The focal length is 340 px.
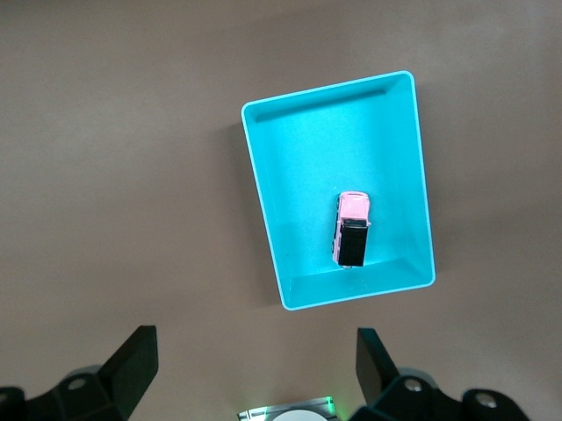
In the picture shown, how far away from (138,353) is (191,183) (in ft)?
1.57

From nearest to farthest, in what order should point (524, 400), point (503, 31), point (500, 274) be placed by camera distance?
1. point (503, 31)
2. point (500, 274)
3. point (524, 400)

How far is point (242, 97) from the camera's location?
55.2cm

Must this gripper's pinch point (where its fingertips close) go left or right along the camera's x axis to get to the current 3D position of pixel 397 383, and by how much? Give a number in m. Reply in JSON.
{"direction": "right", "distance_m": 0.047}

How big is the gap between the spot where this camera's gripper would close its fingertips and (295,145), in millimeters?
442

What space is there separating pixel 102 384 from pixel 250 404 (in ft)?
2.19

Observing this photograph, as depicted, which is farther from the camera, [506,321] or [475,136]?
[506,321]

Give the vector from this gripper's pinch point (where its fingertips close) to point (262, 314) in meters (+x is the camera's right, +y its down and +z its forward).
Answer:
(-0.027, 0.134, 0.477)

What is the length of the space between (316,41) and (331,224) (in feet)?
0.98

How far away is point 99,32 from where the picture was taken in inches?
20.94

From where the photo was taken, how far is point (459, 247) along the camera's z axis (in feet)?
1.99

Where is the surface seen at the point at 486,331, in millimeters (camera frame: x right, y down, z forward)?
(389, 231, 645)

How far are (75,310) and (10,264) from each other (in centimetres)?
14.4

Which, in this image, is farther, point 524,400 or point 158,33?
point 524,400

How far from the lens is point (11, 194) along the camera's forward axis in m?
0.59

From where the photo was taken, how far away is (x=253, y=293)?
2.070ft

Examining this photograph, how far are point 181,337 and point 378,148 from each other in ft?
1.66

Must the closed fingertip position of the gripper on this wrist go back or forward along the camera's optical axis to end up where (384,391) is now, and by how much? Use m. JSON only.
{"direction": "back", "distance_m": 0.054}

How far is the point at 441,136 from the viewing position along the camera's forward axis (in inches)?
22.17

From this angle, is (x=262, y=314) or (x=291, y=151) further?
(x=262, y=314)

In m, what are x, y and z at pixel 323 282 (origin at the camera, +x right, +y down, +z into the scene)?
(0.070, 0.123, 0.587)

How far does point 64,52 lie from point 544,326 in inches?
38.50

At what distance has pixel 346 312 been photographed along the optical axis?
0.64m

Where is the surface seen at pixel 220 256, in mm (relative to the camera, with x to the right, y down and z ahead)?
(-113, 81, 615)

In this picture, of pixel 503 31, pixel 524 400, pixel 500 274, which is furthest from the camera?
pixel 524 400

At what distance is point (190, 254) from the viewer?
61.5 cm

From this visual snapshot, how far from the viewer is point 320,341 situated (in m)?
0.65
